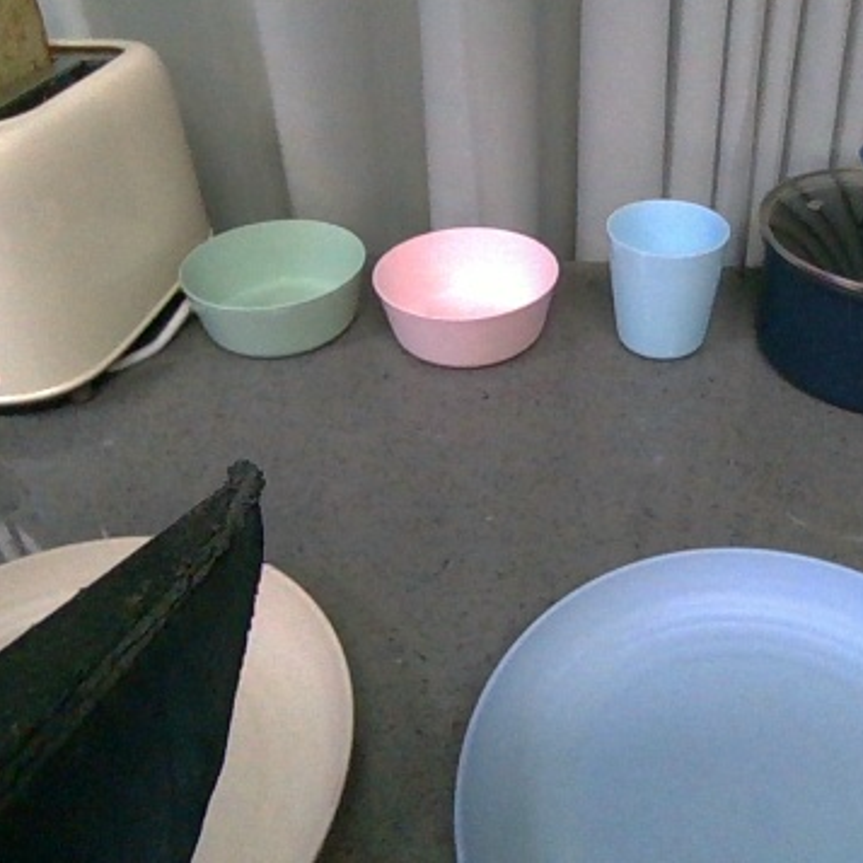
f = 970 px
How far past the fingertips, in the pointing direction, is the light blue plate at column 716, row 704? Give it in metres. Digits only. 0.176
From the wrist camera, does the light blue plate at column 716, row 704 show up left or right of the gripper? right
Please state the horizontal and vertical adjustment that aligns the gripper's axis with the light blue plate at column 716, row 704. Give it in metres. right by 0.048, down by 0.266
